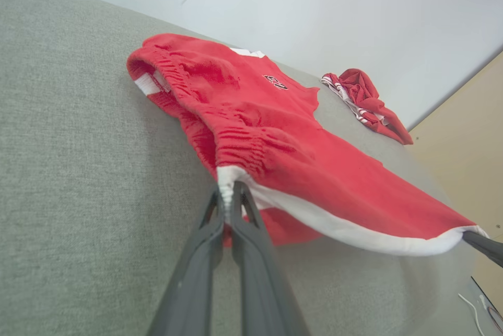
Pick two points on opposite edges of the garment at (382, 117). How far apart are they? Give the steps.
True size ~ 21.4 cm
Edge pixels: (340, 74), (408, 144)
Size in the image = sqrt((408 - 340)**2 + (144 - 74)**2) = 98 px
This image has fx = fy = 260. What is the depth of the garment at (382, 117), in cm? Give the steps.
Depth = focal length * true size / size in the image = 260 * 21.4 / 98 = 56.8 cm
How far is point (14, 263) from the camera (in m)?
0.116
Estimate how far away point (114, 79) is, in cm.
21.5
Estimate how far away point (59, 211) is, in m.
0.136
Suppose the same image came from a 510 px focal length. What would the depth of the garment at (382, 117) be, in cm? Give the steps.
Depth = focal length * true size / size in the image = 510 * 21.4 / 98 = 111.4 cm
